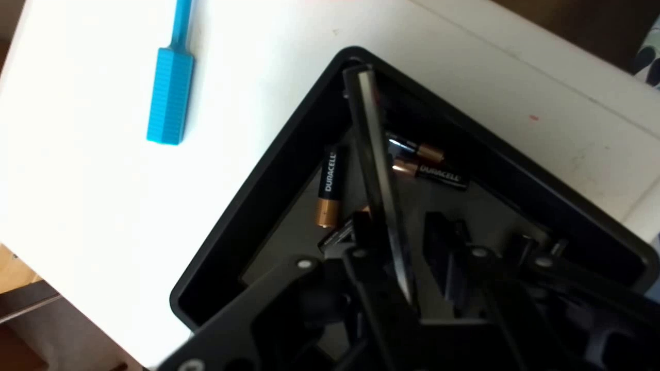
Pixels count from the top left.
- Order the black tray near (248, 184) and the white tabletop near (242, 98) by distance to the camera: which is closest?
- the black tray
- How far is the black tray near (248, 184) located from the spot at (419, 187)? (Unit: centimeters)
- around 9.8 cm
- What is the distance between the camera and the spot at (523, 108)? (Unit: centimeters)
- around 20.8 cm
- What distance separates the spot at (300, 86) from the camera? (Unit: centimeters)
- around 24.2 cm
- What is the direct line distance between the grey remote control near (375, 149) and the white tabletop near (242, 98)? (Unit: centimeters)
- around 13.8 cm
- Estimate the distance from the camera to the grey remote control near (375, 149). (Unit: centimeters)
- around 15.0 cm
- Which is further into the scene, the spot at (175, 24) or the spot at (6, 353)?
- the spot at (6, 353)
